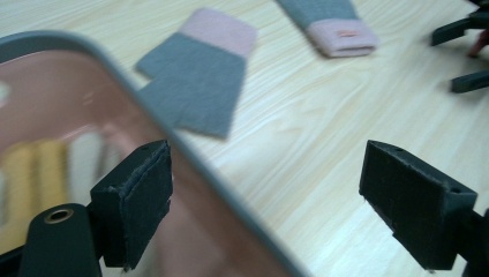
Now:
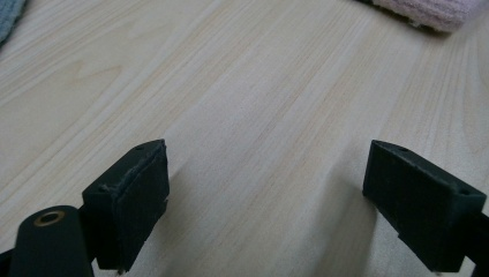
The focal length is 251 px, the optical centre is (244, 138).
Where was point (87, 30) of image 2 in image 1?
[278, 98]
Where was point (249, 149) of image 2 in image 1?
hidden
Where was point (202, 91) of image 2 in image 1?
[342, 154]
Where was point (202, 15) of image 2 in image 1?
[339, 106]
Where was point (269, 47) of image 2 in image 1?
[375, 136]
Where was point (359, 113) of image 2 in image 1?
hidden
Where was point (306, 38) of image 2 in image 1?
[394, 136]
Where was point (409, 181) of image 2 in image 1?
on the gripper
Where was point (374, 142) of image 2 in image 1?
on the gripper
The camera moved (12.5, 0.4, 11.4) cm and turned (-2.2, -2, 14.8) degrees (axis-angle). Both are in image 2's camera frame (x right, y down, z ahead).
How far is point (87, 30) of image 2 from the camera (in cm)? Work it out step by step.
In image 1: (278, 98)
Lens distortion: small
Corrected for the turn = (278, 98) rotated by (2.2, 2, -14.8) degrees = (274, 79)
Disparity in x = 274 - 87 = 187 px
Pixels from centre = 274 - 244 = 30 px
Depth = (focal length × move right - pixels from centre × move ahead) / disparity = (251 × 12.5 - 30 × 11.4) / 187 = (3137.5 - 342) / 187 = 2795.5 / 187 = 14.9 cm
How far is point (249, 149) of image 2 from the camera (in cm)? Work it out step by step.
In image 1: hidden, so can't triangulate
Depth by eye ≈ 11.3 cm
